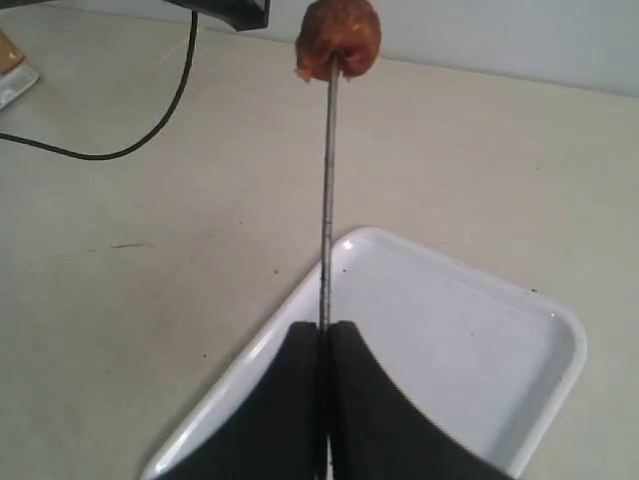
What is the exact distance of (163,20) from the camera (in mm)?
948

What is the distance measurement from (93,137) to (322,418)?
74.2cm

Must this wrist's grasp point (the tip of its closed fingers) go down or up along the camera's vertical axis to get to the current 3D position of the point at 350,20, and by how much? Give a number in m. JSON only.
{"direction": "up", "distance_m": 0.078}

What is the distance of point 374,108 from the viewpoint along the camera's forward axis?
1.687ft

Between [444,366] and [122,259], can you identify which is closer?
[444,366]

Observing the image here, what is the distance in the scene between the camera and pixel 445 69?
1.663 feet

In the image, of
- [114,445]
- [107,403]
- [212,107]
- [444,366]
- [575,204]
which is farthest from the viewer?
[212,107]

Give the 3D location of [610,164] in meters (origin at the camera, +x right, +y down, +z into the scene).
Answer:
(0.209, -0.040, 0.356)

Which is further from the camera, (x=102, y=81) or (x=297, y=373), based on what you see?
(x=102, y=81)

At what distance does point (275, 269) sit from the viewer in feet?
1.387

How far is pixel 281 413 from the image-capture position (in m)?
0.077

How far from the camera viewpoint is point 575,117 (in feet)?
1.301

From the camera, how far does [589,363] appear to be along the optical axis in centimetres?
27.7

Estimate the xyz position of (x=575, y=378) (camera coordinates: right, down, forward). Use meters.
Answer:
(0.139, 0.085, 0.268)

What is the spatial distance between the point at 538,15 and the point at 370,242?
8.79 inches

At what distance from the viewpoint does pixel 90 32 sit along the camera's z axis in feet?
3.533

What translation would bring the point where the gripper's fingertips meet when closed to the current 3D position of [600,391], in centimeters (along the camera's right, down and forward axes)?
(15.0, 5.8, 14.7)

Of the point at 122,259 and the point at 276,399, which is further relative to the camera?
the point at 122,259

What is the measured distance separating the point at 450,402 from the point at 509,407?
0.106 ft

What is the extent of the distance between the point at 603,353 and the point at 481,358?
0.214 feet

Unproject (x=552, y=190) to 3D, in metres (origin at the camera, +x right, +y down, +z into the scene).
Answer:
(0.171, -0.022, 0.362)

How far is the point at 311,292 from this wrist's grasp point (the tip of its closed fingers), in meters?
0.265

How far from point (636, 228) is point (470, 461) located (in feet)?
1.036

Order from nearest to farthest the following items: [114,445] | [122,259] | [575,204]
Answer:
[575,204] < [114,445] < [122,259]

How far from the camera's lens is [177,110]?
69.2 cm

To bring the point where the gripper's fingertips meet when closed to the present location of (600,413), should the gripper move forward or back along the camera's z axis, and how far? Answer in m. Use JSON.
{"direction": "forward", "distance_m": 0.140}
